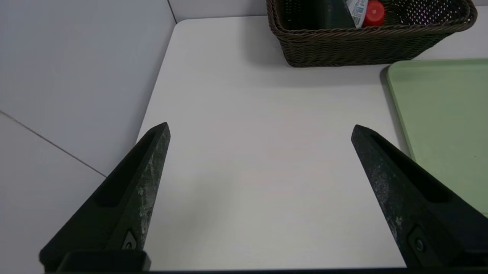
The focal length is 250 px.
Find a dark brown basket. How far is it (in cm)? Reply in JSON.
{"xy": [451, 16], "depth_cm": 37.6}
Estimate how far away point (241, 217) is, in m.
0.33
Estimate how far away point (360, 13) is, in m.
0.43
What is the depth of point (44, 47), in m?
0.26
